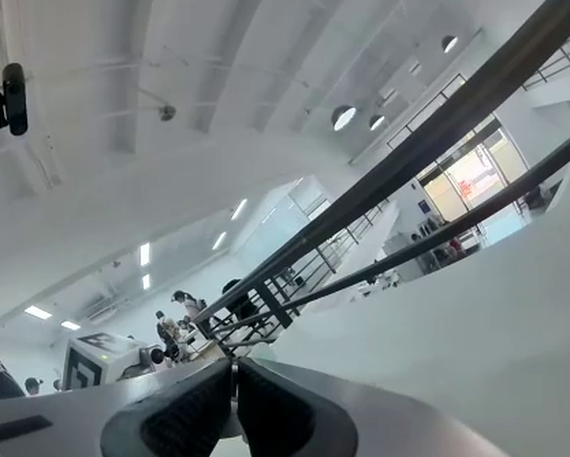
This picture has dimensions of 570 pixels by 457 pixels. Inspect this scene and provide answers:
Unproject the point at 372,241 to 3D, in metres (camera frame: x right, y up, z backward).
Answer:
(2.274, -0.294, -5.376)

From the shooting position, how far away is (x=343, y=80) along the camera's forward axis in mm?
5392

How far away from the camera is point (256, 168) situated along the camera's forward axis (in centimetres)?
460.6

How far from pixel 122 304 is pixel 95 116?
6.27m

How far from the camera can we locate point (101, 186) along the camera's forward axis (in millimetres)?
2341

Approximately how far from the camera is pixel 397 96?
6.00 m

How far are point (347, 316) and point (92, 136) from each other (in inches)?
140.79

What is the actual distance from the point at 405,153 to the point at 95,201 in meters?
3.43

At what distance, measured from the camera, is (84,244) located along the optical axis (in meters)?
1.91

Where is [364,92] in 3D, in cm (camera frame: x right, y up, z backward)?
(277.2, 452.5, -648.5)

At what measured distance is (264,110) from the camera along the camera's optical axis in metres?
4.86

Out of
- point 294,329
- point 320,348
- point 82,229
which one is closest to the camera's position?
point 320,348

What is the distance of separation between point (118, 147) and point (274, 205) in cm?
518.2

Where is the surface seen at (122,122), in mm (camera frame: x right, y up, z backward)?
(-2267, 1685, -2334)

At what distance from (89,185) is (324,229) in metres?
3.39

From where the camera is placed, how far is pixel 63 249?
1689mm

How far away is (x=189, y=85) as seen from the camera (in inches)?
113.29

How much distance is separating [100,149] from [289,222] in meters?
5.59

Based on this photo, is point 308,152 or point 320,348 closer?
point 320,348

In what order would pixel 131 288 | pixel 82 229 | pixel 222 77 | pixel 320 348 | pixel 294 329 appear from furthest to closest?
pixel 131 288
pixel 222 77
pixel 82 229
pixel 294 329
pixel 320 348

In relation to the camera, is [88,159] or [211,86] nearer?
[88,159]

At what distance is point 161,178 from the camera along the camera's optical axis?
10.057 ft
